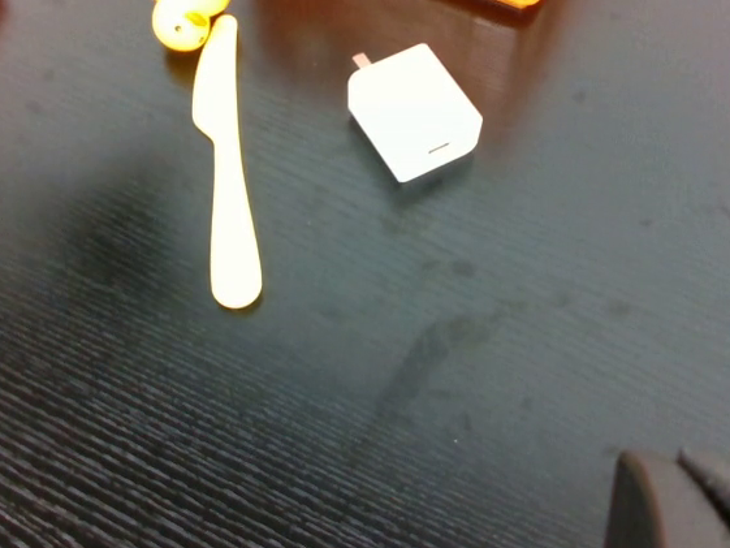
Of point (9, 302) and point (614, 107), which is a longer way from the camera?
point (614, 107)
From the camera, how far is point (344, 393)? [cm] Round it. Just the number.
34
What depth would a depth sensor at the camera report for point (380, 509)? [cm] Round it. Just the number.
32
